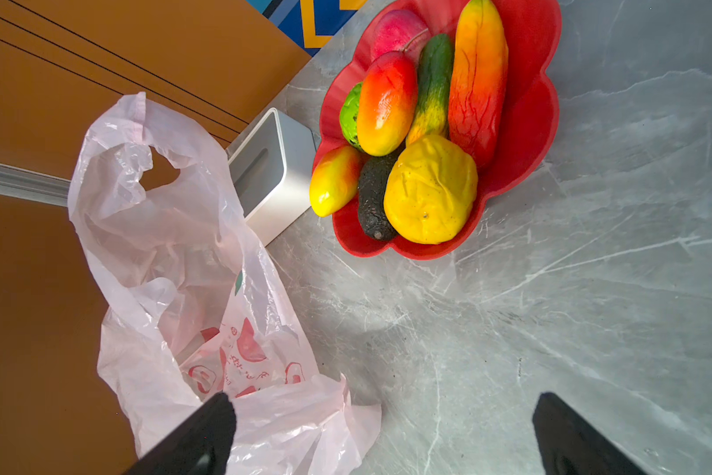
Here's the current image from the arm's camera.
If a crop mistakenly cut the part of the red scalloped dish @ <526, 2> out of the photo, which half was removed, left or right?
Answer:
Right.
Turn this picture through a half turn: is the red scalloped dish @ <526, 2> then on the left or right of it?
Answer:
Left.
